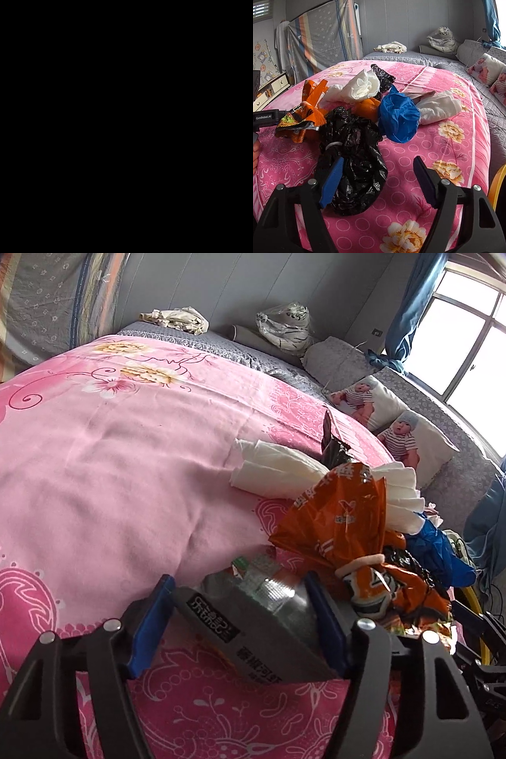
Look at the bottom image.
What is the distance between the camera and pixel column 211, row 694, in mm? Estimated at 84 mm.
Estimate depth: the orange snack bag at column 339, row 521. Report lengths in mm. Maybe 109 mm.
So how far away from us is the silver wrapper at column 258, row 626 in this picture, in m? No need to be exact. Its depth is about 0.08 m.
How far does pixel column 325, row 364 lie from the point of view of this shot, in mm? Roughly 1719 mm.
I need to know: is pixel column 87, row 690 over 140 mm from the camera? Nope
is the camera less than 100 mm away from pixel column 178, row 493 Nope
